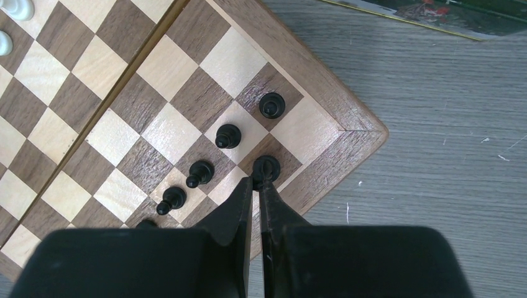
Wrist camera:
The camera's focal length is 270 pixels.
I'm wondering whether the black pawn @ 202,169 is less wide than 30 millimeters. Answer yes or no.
yes

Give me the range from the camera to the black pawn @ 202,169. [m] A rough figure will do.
I'd say 0.17 meters.

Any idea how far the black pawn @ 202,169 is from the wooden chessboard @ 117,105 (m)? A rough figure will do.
roughly 0.07 meters

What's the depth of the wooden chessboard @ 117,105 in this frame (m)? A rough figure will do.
The wooden chessboard @ 117,105 sits about 0.18 meters away.

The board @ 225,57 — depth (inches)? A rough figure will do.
Its depth is about 6 inches.

